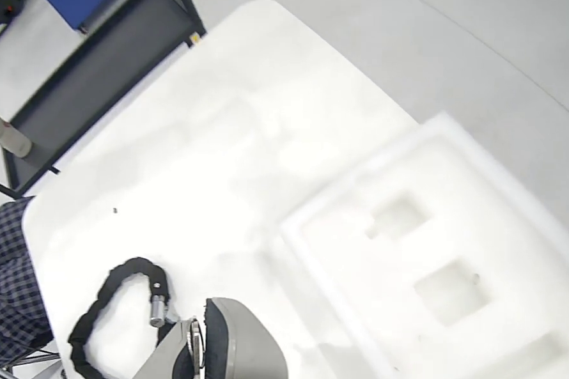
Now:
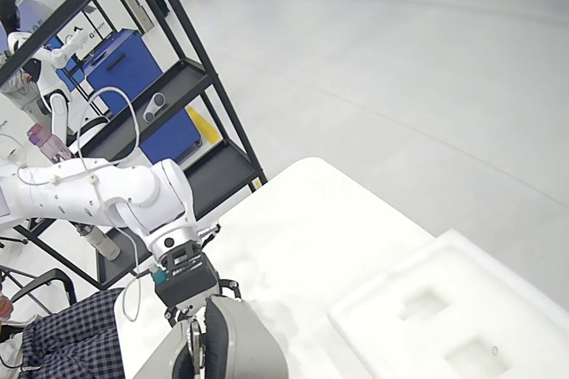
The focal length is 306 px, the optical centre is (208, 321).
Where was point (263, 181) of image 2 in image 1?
[201, 33]
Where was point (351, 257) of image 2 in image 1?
[312, 150]
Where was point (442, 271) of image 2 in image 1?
[425, 171]
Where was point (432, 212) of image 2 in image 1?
[404, 87]
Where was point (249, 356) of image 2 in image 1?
moved
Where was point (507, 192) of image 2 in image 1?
[487, 66]
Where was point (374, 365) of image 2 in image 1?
[332, 298]
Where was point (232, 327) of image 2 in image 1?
moved
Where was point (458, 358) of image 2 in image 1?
[431, 289]
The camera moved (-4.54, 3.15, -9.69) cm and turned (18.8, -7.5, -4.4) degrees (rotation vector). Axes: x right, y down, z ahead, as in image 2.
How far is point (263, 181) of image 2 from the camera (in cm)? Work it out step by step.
In image 1: (201, 33)
Lens distortion: too large to triangulate
Depth by eye ~ 116.8 cm
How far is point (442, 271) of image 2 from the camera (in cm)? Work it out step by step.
In image 1: (425, 171)
Lens distortion: too large to triangulate
Depth by eye ~ 39.8 cm
